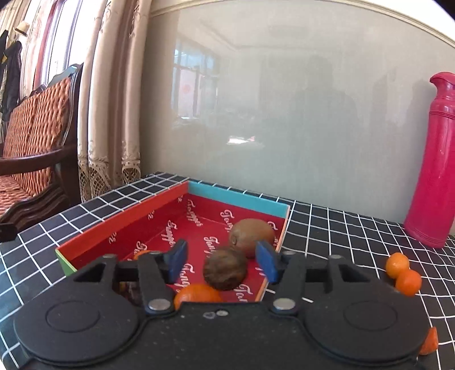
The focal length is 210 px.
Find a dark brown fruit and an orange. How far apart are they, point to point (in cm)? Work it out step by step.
Dark brown fruit: at (247, 231), depth ≈ 24.2 cm
Orange: at (397, 263), depth ≈ 19.8 cm
Offset across the image ≈ 21.0 cm
Depth offset = 24.2 - 19.8 = 4.4 cm
Straight-line distance = √(offset across the image² + depth offset²) = √(21.0² + 4.4²) = 21.5 cm
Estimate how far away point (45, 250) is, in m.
0.201
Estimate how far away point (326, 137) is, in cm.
42.7
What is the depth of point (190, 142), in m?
0.566
